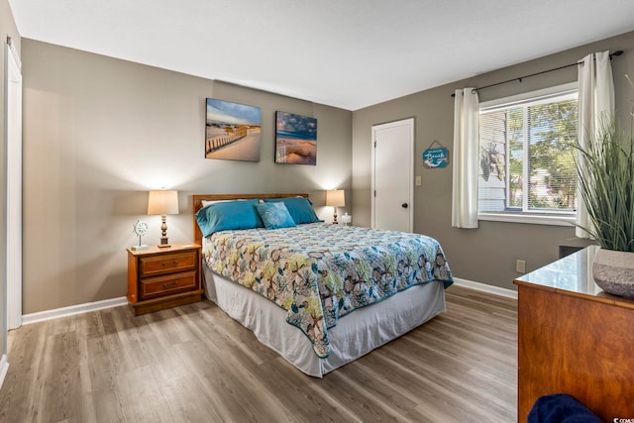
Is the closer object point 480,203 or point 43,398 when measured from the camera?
point 43,398

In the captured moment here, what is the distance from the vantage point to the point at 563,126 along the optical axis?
317 centimetres

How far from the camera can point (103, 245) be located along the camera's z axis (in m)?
3.20

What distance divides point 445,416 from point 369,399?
1.31ft

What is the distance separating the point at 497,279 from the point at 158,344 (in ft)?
11.6

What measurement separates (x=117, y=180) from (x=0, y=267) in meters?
1.44

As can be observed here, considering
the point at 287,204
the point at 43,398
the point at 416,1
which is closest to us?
the point at 43,398

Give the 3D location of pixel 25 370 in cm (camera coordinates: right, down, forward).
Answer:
(-191, 104, 206)

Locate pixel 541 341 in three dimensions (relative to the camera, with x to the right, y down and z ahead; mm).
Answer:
(737, 426, 1033)

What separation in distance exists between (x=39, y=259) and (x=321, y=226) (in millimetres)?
2765

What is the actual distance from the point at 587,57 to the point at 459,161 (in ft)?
4.72

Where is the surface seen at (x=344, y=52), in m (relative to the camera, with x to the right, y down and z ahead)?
(0.27, -1.57, 3.10)

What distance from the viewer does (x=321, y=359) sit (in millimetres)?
1994

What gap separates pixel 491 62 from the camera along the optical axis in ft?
11.1

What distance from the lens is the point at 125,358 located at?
2.23 m

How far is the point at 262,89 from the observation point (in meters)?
4.24

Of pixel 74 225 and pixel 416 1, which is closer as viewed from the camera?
pixel 416 1

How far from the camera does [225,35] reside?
9.07 ft

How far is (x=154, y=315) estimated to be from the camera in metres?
3.01

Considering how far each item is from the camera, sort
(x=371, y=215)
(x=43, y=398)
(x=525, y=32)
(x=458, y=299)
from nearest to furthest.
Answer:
(x=43, y=398)
(x=525, y=32)
(x=458, y=299)
(x=371, y=215)

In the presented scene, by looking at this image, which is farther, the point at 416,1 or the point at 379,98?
the point at 379,98

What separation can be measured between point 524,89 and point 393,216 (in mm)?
2226

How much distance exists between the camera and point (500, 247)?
3.60 meters
